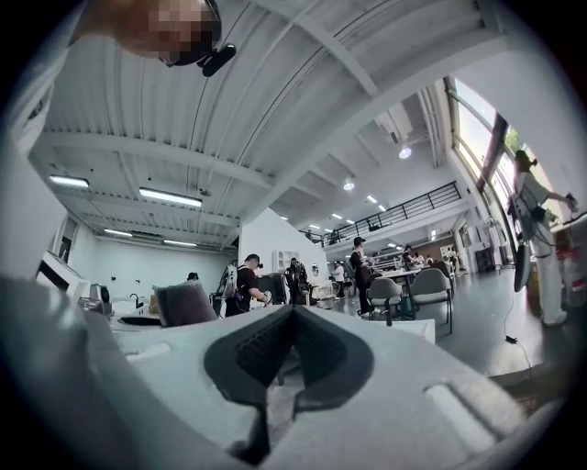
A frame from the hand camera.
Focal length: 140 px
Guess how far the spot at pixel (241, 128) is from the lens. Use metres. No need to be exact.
Maybe 1.44 m.
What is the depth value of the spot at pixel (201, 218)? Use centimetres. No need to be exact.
Close to 311 cm.
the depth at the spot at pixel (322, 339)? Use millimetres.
Close to 72 mm.
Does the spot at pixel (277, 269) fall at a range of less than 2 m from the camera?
no
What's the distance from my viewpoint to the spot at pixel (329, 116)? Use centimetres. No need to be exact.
Maybe 137 cm.
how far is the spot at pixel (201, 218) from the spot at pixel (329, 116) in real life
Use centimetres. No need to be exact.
~346 cm
